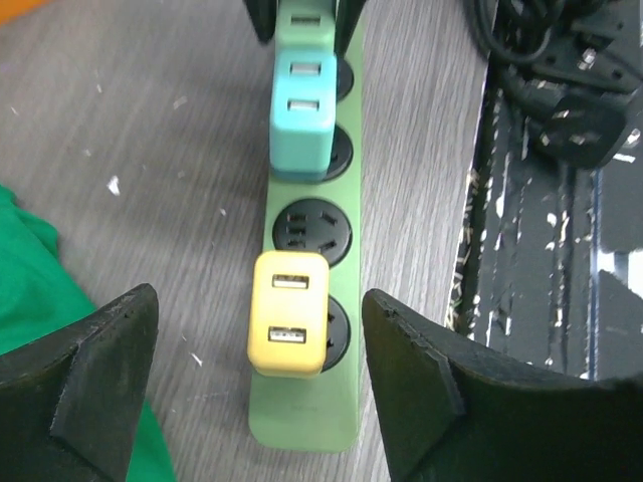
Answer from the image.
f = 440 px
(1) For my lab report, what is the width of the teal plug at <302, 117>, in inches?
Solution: 1.0 inches
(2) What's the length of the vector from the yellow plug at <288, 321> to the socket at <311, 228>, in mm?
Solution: 63 millimetres
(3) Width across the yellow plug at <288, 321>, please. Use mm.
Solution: 26 millimetres
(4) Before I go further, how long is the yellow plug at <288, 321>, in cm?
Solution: 4.3 centimetres
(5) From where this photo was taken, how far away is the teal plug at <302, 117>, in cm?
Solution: 16.9 centimetres
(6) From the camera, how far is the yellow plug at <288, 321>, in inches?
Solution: 5.9 inches
